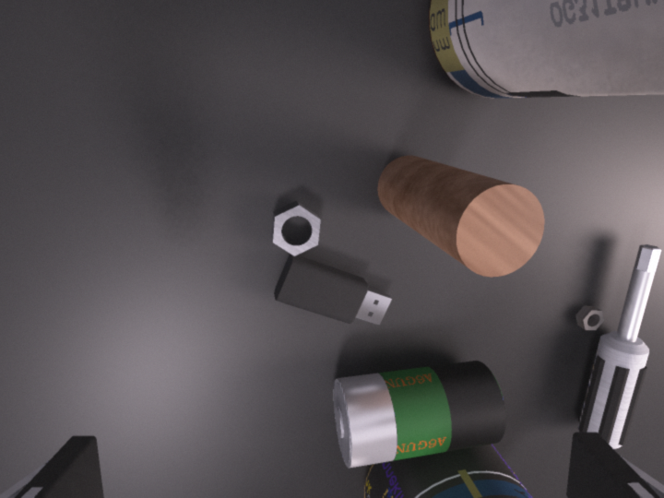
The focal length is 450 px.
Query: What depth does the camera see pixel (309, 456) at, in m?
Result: The camera is 0.198 meters from pixel (309, 456).
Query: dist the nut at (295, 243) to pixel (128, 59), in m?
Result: I get 0.079 meters.
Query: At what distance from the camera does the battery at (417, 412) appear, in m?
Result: It's 0.165 meters away.
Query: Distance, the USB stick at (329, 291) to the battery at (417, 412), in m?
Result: The distance is about 0.055 meters.
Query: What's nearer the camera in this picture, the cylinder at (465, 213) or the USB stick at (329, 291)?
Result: The cylinder, I think.
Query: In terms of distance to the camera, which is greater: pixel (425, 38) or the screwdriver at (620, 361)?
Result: The screwdriver at (620, 361) lies farther out.
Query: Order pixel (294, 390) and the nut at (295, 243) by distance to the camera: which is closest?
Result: Looks like the nut at (295, 243).
